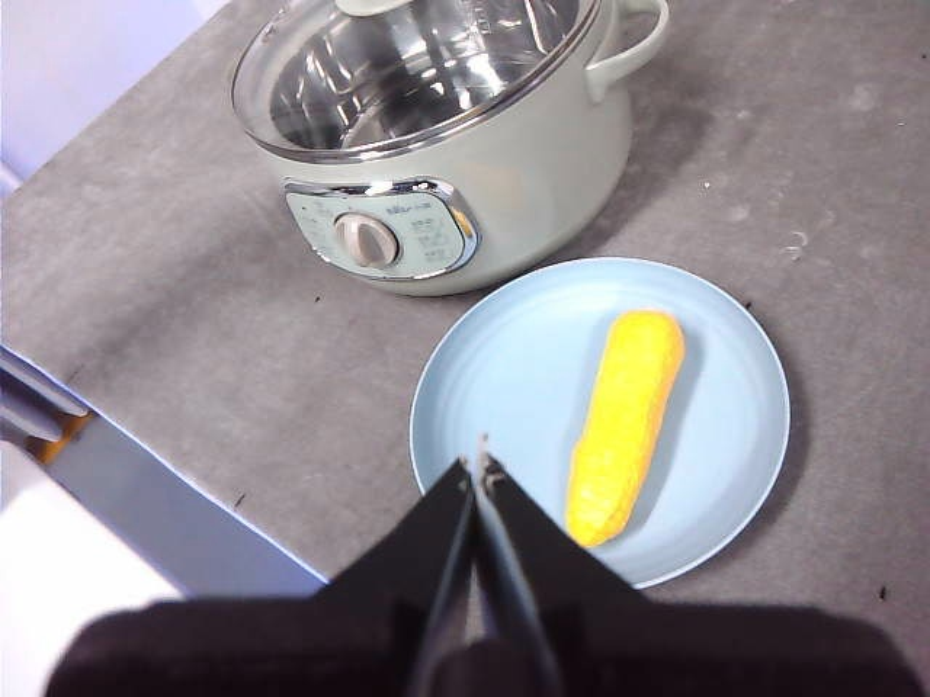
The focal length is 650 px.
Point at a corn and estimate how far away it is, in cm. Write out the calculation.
Location: (624, 420)
Opposite edges: (587, 418), (656, 438)
Apparent size = √((656 - 587)² + (438 - 418)²) = 72 px
Actual size ≈ 3.6 cm
Distance = focal length × actual size / apparent size = 650 × 3.6 / 72 = 32.5 cm
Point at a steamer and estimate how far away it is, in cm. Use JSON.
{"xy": [496, 160], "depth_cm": 35.5}
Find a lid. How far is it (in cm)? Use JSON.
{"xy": [422, 71], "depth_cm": 50.2}
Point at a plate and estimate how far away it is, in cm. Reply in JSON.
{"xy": [465, 362], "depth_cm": 40.5}
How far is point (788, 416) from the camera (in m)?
0.317
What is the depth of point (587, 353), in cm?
39.3
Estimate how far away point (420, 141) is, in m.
0.340
